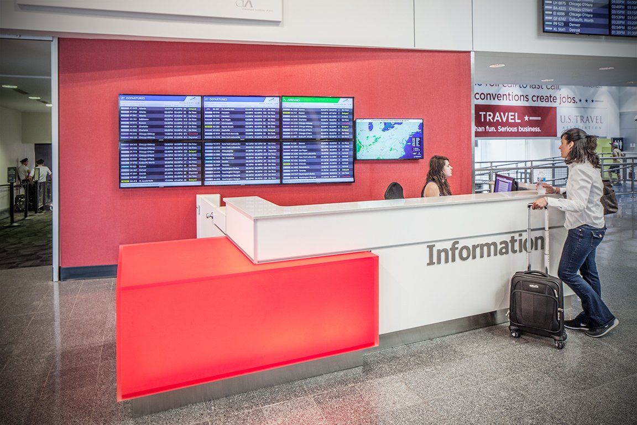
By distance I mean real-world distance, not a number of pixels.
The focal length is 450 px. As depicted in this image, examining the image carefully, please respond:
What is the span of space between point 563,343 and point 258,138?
143 inches

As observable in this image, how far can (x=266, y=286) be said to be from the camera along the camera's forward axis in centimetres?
237

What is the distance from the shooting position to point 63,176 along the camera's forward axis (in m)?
4.83

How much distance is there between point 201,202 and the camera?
4660mm

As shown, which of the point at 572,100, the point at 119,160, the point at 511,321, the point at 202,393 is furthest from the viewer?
the point at 572,100

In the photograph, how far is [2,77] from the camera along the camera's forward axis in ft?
22.9

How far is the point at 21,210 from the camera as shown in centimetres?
1077

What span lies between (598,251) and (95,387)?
19.3 ft

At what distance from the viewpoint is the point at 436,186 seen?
4.25 metres

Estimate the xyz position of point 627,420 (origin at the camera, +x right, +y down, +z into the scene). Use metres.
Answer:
(1.46, 0.99, 2.12)

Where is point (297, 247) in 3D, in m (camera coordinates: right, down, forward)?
(-0.12, 0.20, 2.57)

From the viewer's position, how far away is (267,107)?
17.0 feet

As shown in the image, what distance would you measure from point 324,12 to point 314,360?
4087 millimetres

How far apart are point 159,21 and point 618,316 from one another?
16.6 feet

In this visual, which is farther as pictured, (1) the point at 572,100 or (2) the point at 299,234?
(1) the point at 572,100

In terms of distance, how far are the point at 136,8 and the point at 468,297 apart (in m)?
4.24

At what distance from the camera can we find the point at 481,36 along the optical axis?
19.1 feet

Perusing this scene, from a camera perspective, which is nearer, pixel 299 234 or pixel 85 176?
pixel 299 234

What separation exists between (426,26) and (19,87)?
711 centimetres

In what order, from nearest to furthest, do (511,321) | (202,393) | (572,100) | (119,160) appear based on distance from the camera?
(202,393), (511,321), (119,160), (572,100)

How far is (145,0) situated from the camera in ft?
15.1

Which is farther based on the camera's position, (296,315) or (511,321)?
(511,321)

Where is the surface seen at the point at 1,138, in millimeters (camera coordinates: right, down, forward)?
(-7557, -1772, 10633)
